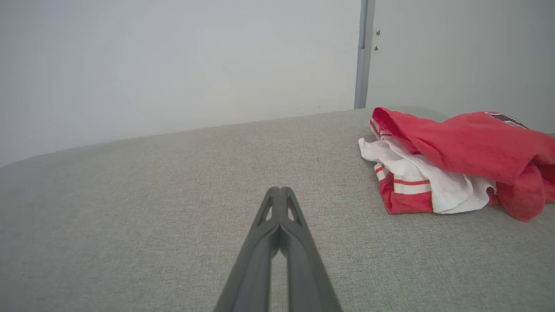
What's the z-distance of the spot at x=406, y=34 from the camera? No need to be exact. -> 58 cm
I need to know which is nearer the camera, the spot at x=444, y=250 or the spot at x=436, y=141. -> the spot at x=444, y=250
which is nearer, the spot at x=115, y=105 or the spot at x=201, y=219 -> the spot at x=201, y=219
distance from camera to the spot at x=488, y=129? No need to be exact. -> 21 cm
